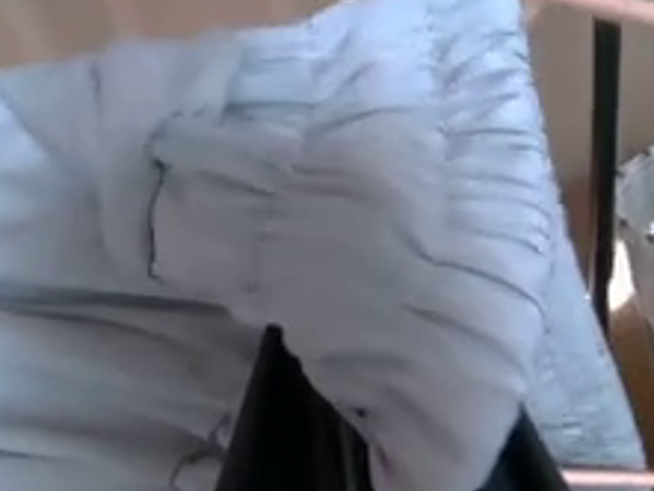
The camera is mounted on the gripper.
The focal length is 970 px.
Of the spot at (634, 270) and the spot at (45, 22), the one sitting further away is the spot at (634, 270).
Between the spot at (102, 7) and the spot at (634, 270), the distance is 568 mm.
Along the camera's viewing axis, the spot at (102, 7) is 795 mm out.
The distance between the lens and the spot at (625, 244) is 977 mm.
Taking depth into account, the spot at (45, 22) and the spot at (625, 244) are 583 mm apart.
